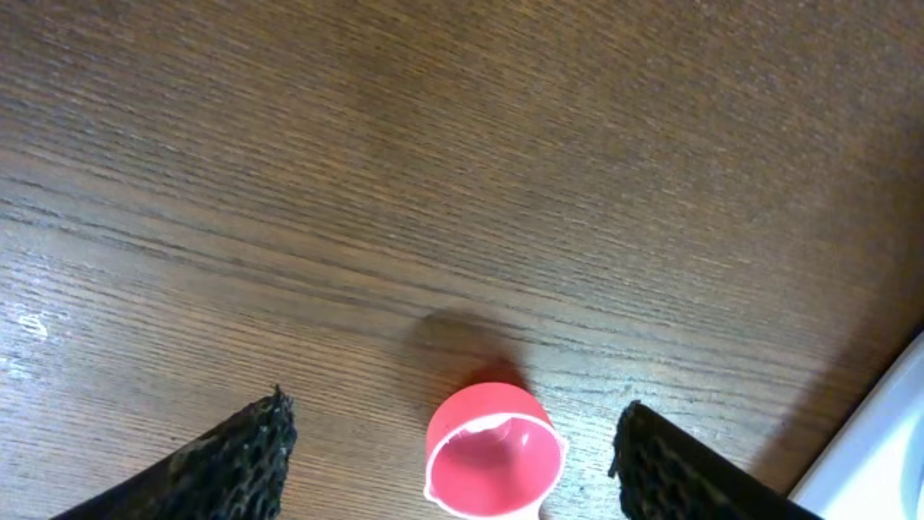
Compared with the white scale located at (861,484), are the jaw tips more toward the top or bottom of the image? The jaw tips are nearer the top of the image than the white scale located at (861,484).
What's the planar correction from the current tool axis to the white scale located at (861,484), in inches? It's 6.0 in to the right and 3.2 in down.
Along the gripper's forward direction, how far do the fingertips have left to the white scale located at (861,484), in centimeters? Approximately 5.0 cm.
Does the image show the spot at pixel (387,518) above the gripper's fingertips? No.
